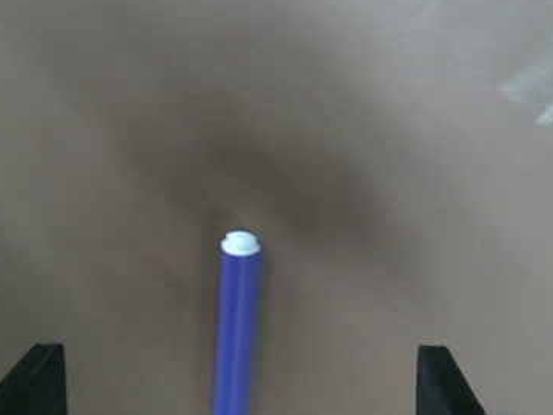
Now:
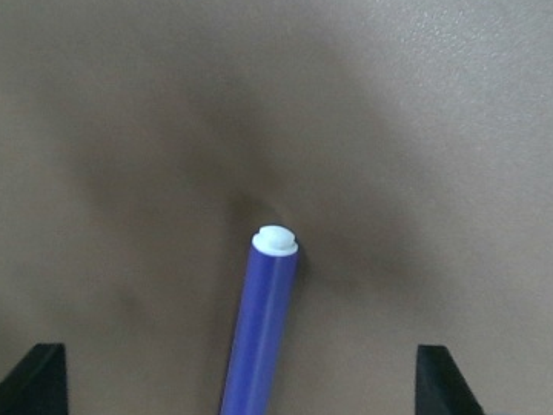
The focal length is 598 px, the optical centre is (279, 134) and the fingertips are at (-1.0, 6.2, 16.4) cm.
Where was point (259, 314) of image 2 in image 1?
[232, 307]
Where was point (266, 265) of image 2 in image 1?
[234, 263]
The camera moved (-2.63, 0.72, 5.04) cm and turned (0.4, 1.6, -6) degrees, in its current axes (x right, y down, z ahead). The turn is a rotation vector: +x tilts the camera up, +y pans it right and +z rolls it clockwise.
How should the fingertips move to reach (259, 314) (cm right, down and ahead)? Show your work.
Match in image 1: (232, 307)
Lens distortion: small
With the camera's turn undone = (232, 307) rotated by (-0.4, -1.6, 6) degrees = (197, 305)
Shift in x = 197 - 259 = -62 px
Pixels from centre = 197 - 279 = -82 px
Depth = (focal length * move right - pixels from centre * move ahead) / shift = (598 * (-2.63) - (-82) * 5.04) / (-62) = (-1572.74 - (-413.28)) / (-62) = -1159.46 / (-62) = 18.7 cm
Right of the camera = (x - centre x) * depth / focal length = (259 - 279) * 18.7 / 598 = -0.6 cm
Down from the camera = (y - centre y) * depth / focal length = (314 - 134) * 18.7 / 598 = 5.6 cm
From the fingertips = (right, down, depth) - fingertips = (-0.6, 5.6, 18.7) - (-1.0, 6.2, 16.4) = (0.4, -0.6, 2.3) cm
Between the fingers? no
